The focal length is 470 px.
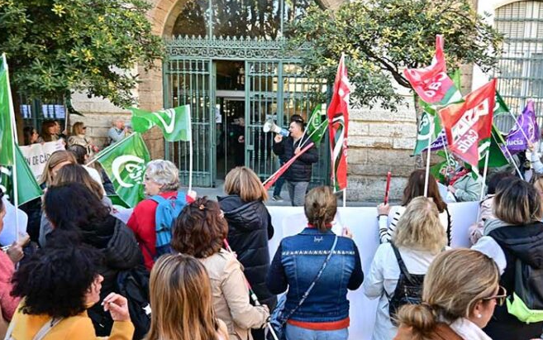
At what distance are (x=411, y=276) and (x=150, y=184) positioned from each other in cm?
203

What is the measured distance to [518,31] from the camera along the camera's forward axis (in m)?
10.2

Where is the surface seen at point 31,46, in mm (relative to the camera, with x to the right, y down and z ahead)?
(-3100, -1592, 6067)

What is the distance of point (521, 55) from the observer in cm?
1028

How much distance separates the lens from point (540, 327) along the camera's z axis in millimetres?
2974

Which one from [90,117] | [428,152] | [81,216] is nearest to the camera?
[81,216]

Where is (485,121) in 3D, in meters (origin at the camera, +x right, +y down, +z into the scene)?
(2.07, -0.47, 4.61)

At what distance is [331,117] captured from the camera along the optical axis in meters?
4.46

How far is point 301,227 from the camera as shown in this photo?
4244 millimetres

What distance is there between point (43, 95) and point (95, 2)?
1.91 meters

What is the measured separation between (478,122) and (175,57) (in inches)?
320

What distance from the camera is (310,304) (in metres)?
2.91

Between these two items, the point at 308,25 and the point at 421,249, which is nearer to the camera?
the point at 421,249

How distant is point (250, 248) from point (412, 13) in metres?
4.59

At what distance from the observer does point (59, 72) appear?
20.5ft

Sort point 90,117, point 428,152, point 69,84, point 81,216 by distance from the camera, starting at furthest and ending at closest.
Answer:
point 90,117 → point 69,84 → point 428,152 → point 81,216

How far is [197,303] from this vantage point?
187 cm

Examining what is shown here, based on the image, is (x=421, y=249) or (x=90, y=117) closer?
(x=421, y=249)

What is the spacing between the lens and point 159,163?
12.2 feet

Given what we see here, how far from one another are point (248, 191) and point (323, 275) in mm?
1107

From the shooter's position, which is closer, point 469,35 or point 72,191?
point 72,191

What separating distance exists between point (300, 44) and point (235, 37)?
3.89m

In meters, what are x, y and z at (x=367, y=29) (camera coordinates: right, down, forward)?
(1.33, -1.95, 6.61)
